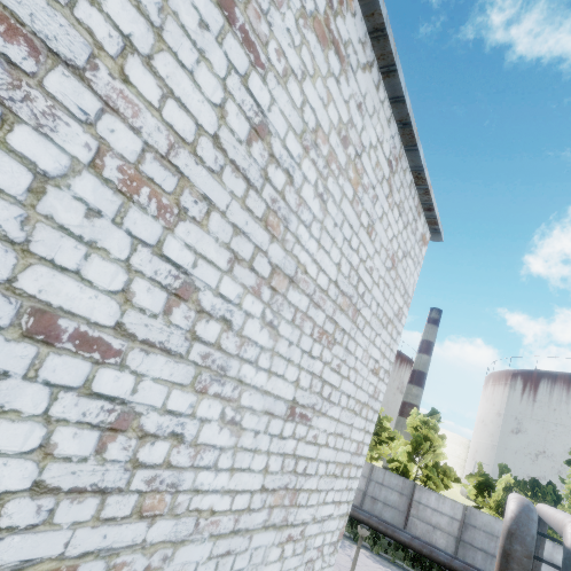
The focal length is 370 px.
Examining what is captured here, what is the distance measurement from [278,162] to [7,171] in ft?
9.08

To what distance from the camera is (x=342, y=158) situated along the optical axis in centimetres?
566

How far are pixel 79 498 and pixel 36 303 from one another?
5.48 ft

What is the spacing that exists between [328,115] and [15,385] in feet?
15.5

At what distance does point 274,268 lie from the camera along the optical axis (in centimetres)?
467

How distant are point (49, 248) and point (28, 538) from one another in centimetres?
215

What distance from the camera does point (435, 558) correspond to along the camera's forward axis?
1795 cm

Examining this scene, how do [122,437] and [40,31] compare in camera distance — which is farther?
[122,437]

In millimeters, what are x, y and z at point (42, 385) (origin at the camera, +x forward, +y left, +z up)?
(2667, 1745, -726)

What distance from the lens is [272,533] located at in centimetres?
549

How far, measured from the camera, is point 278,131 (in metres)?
4.38

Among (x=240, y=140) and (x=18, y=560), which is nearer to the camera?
(x=18, y=560)

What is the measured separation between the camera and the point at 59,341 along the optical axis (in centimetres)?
272

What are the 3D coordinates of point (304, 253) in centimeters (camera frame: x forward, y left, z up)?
(517, -27, 44)

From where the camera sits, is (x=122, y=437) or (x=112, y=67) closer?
(x=112, y=67)

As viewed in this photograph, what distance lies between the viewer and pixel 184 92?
330 cm

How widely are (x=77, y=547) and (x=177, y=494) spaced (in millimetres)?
1002

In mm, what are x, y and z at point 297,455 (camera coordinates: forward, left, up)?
(5790, -199, -2736)

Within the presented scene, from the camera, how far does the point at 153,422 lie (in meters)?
3.47

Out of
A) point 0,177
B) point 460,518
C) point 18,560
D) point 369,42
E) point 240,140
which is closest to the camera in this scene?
point 0,177

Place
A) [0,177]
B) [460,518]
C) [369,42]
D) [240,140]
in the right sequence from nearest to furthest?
[0,177]
[240,140]
[369,42]
[460,518]

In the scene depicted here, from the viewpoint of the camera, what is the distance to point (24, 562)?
2707 mm

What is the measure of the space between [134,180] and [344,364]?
495cm
